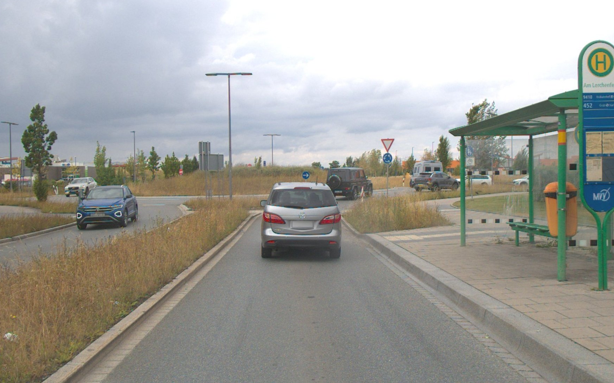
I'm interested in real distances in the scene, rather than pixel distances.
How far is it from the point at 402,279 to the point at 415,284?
0.58m

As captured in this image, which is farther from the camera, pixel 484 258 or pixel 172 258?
pixel 484 258

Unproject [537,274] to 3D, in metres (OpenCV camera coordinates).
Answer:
(3.36, 1.16, 8.29)

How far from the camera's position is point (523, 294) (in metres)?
7.02

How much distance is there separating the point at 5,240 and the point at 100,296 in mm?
12656

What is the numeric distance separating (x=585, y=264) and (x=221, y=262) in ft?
21.7

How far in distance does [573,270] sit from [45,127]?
3460cm

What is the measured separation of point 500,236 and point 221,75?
21521 mm

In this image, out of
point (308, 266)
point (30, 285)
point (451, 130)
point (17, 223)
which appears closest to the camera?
point (30, 285)

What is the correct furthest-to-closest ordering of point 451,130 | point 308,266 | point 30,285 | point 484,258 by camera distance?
point 451,130 > point 308,266 > point 484,258 > point 30,285

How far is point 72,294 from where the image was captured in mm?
6869

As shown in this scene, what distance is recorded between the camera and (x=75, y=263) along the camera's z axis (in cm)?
911

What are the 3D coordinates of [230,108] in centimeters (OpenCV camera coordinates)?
(-423, -436, 3118)

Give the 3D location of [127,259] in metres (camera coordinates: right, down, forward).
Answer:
(-2.95, 1.07, 9.28)

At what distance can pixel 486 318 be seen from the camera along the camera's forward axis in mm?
6506

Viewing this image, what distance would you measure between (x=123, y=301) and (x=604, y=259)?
7559mm

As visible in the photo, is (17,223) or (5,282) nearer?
(5,282)

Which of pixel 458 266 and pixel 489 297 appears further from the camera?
pixel 458 266

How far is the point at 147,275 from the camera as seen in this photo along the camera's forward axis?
7924 millimetres

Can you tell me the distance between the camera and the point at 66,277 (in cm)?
737

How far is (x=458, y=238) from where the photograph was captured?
13.8m

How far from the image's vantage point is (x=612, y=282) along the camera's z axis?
740 centimetres

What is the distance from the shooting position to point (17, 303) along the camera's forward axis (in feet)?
20.9
